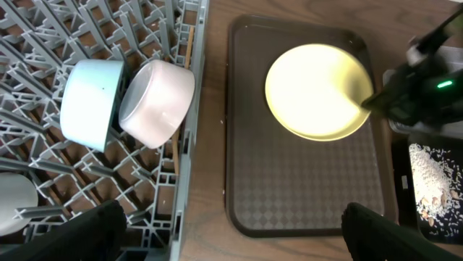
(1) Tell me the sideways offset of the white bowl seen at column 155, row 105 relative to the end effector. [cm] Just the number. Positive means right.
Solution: -8.7
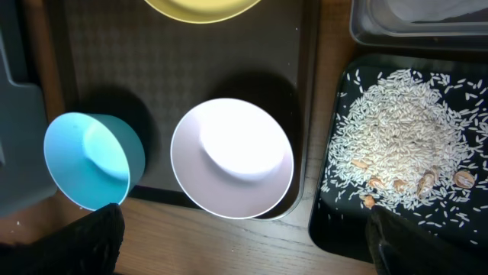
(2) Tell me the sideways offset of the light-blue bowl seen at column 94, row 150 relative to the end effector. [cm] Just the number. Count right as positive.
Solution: -19.9
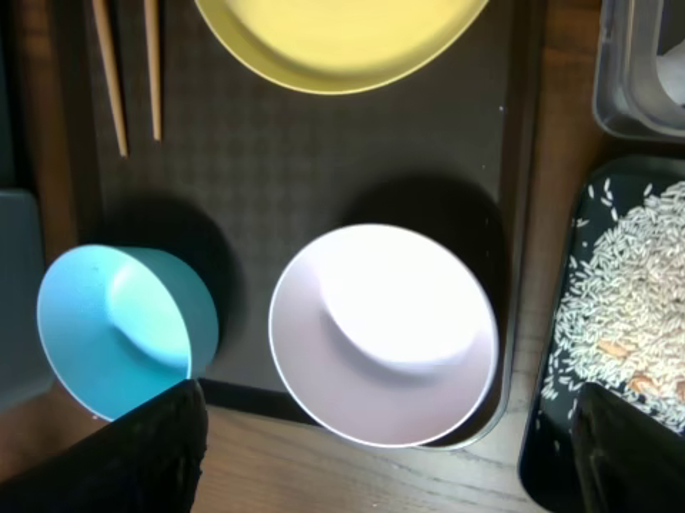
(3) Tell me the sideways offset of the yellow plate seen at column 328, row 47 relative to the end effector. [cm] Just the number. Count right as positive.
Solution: -3.2
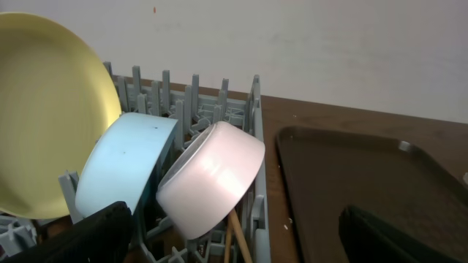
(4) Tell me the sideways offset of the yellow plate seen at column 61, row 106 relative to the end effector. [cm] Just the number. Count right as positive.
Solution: -18.2
